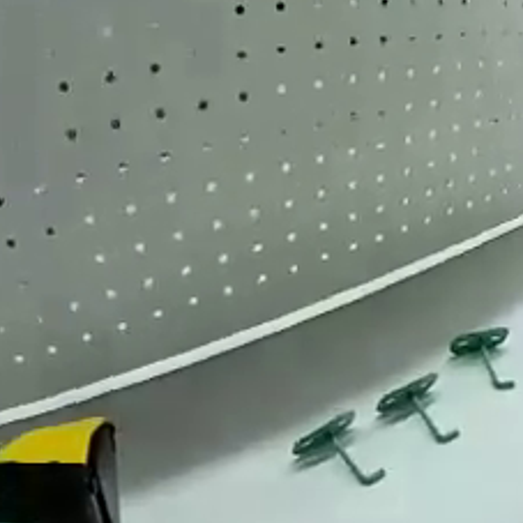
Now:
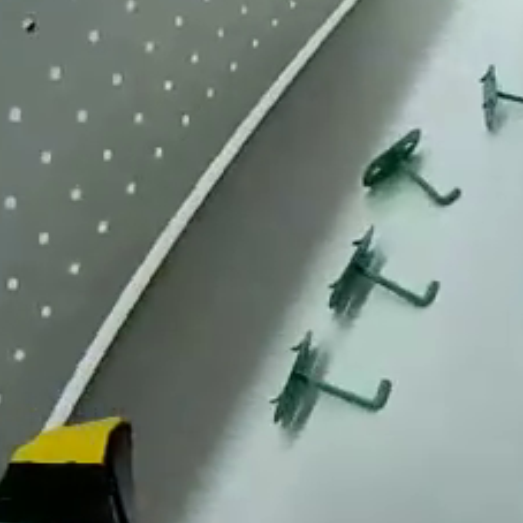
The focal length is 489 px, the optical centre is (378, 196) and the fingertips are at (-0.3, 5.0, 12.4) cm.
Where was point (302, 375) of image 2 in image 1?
[331, 435]
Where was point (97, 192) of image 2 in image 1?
[239, 266]
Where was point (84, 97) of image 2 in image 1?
[267, 200]
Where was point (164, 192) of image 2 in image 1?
[282, 295]
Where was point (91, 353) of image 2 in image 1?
[178, 357]
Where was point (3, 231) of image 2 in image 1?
[162, 249]
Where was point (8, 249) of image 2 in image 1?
[158, 261]
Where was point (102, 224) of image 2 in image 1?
[228, 288]
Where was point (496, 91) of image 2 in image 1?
out of view
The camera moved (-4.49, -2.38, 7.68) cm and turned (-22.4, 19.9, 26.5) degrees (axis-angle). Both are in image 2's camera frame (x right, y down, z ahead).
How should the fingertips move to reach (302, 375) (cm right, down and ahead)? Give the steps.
Match in image 1: (331, 435)
Lens distortion: too large to triangulate
Depth by eye ≈ 20.4 cm
Right of the camera ≈ -3.4 cm
Down from the camera ≈ 7.9 cm
From the fingertips = (right, down, depth) − fingertips = (-3.4, 7.9, 20.4) − (-0.3, 5.0, 12.4) = (-3.1, 2.9, 8.0) cm
Between the fingers? no
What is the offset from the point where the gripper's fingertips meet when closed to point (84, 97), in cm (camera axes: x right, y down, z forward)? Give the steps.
Match in image 1: (267, 200)
Lens distortion: too large to triangulate
Depth by eye ≈ 18.8 cm
Right of the camera ≈ -13.3 cm
Down from the camera ≈ -4.4 cm
From the fingertips = (right, down, depth) − fingertips = (-13.3, -4.4, 18.8) − (-0.3, 5.0, 12.4) = (-13.0, -9.4, 6.4) cm
Between the fingers? no
